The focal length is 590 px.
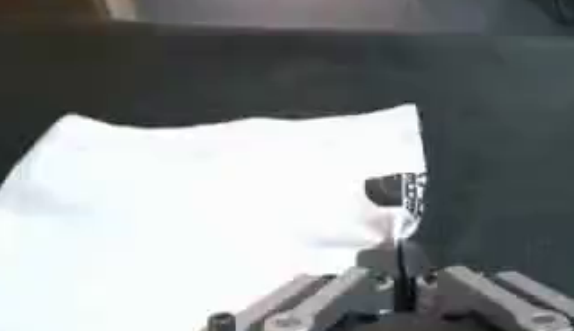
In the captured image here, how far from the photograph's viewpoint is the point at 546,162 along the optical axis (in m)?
0.24

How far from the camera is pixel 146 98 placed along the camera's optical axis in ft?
1.06

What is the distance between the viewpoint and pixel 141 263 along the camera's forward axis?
237mm

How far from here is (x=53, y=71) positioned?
0.36 metres

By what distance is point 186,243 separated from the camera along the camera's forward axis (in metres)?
0.24

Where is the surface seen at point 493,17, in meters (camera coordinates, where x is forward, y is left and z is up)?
(1.934, -0.719, 0.514)

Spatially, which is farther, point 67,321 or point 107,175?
point 107,175

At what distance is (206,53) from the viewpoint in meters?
0.35

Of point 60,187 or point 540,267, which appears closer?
point 540,267

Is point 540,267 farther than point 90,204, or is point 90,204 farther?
point 90,204

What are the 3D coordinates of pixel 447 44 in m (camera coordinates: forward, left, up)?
(0.323, -0.092, 0.069)

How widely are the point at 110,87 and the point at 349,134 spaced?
0.14m

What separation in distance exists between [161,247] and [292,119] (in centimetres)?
9.1

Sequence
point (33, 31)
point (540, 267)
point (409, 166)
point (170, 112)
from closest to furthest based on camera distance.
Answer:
point (540, 267)
point (409, 166)
point (170, 112)
point (33, 31)

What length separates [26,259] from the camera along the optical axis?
0.814 ft

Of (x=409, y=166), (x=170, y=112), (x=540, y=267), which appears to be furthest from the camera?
(x=170, y=112)

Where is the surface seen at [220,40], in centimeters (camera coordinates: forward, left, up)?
(35.9, 3.9, 7.6)

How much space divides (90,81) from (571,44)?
27.2 centimetres

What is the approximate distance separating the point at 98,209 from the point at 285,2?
2.06m

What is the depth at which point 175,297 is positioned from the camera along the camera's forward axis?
221mm

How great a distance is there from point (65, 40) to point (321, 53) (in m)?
0.17

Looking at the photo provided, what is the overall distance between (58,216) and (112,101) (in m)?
0.08

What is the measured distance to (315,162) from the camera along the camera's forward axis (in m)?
0.26
